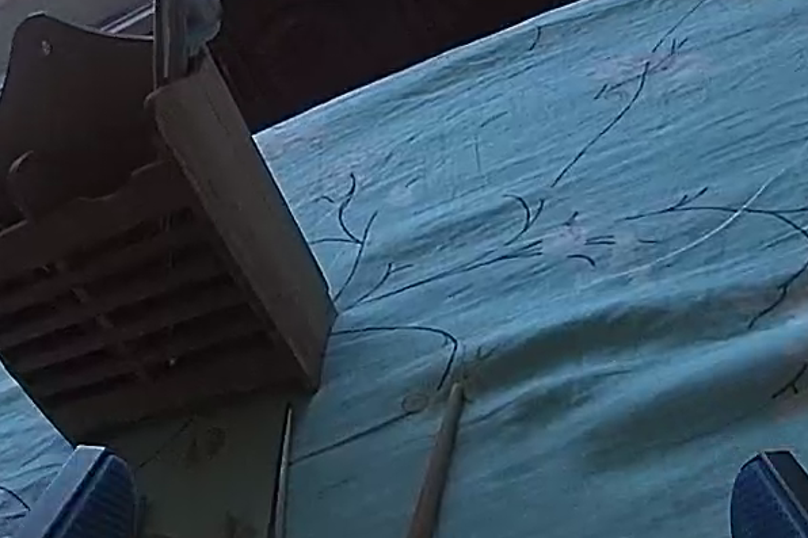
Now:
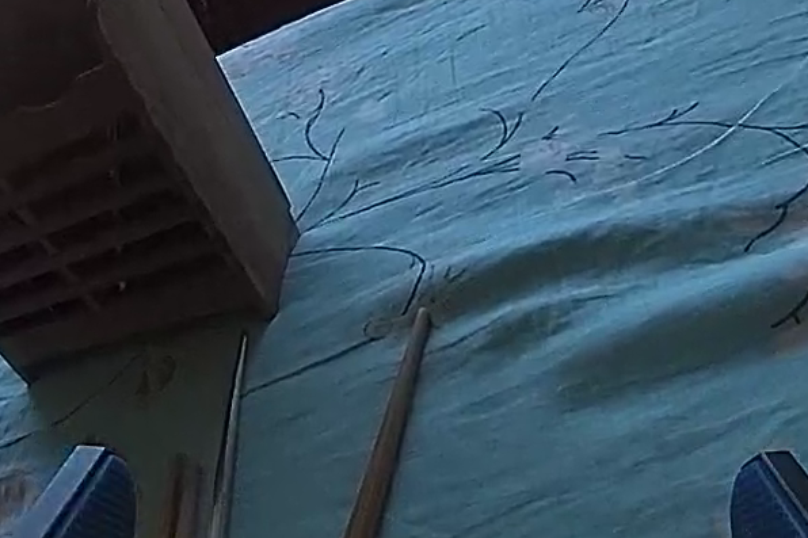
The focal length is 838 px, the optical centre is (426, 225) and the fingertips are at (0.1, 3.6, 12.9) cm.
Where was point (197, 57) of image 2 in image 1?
[243, 152]
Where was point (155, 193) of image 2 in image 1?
[206, 277]
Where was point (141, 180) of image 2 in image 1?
[193, 266]
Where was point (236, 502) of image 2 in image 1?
out of view
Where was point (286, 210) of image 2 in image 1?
[325, 291]
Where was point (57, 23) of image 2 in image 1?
[113, 120]
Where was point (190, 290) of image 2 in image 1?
[237, 366]
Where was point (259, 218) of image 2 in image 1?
[301, 300]
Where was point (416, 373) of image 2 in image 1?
[451, 443]
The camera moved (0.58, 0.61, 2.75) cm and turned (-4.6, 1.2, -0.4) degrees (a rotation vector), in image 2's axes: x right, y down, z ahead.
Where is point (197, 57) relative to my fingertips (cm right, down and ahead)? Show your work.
In image 1: (243, 152)
Lens distortion: too large to triangulate
Estimated depth ≈ 31.5 cm
Right of the camera ≈ -9.0 cm
Down from the camera ≈ -6.6 cm
From the fingertips = (right, down, depth) - fingertips = (-9.0, -6.6, 31.5) - (0.1, 3.6, 12.9) = (-9.1, -10.2, 18.6) cm
Between the fingers? no
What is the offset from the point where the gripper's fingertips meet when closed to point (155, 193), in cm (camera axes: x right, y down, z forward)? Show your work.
In image 1: (206, 277)
Lens distortion: too large to triangulate
Estimated depth ≈ 29.3 cm
Right of the camera ≈ -9.9 cm
Down from the camera ≈ -1.2 cm
From the fingertips = (right, down, depth) - fingertips = (-9.9, -1.2, 29.3) - (0.1, 3.6, 12.9) = (-10.0, -4.8, 16.4) cm
Between the fingers? no
